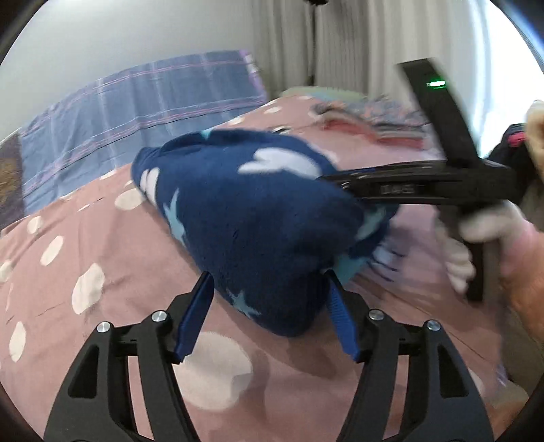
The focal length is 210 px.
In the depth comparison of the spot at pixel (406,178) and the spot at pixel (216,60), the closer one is the spot at pixel (406,178).
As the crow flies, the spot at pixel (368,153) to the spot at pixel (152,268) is 0.411 meters.
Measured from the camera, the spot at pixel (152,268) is 0.209 meters away.
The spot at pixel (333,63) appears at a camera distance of 0.910 meters.
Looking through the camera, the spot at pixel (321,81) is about 1.044 meters away.
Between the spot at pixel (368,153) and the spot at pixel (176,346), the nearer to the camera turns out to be the spot at pixel (176,346).
